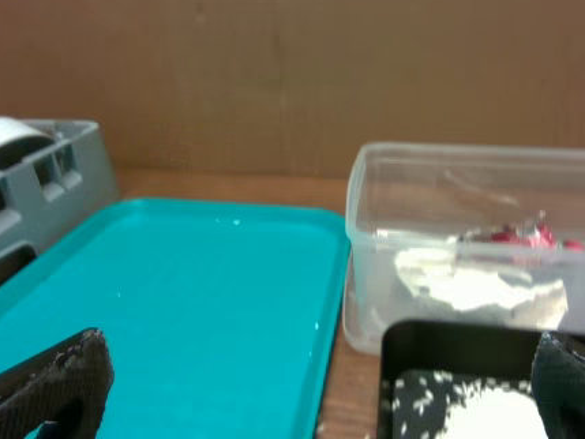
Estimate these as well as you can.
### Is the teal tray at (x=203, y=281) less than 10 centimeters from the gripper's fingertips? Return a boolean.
False

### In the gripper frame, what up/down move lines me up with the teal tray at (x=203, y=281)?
18.0 centimeters down

